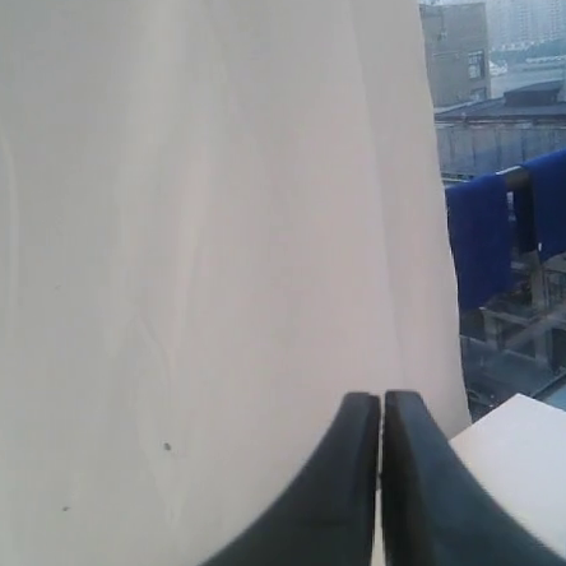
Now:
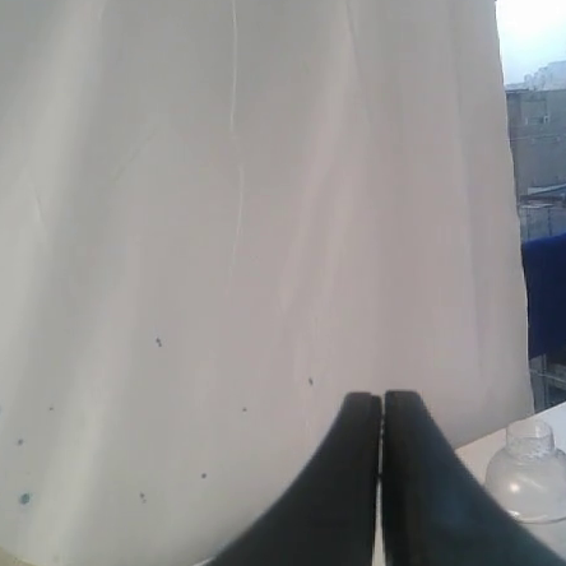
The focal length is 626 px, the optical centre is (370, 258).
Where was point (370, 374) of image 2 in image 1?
[255, 417]
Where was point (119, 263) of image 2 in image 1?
out of view
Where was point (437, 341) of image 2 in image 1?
[345, 356]
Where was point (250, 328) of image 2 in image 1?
[60, 391]
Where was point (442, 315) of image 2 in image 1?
[350, 323]
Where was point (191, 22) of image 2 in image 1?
out of view
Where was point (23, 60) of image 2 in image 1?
out of view
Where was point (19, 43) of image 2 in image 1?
out of view
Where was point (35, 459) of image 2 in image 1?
out of view
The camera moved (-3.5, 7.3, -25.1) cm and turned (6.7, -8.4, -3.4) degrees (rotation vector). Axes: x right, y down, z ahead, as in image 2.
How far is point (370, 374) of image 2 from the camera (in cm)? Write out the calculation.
Match in image 1: (255, 417)
Lens distortion: small
Corrected for the turn = (255, 417) rotated by (-6.7, 8.4, 3.4) degrees = (334, 490)
Parallax in y = 490 − 374 = 116 px
Pixels from centre = 490 − 258 = 232 px
Depth = (focal length × move down − pixels from centre × move ahead) ÷ parallax = (626 × 7.3 − 232 × (-25.1)) ÷ 116 = (4569.8 − (-5823.2)) ÷ 116 = 10393 ÷ 116 = 89.6 cm
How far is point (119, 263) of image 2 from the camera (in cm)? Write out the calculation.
Match in image 1: out of view, so can't triangulate
Depth by eye ≈ 71.3 cm
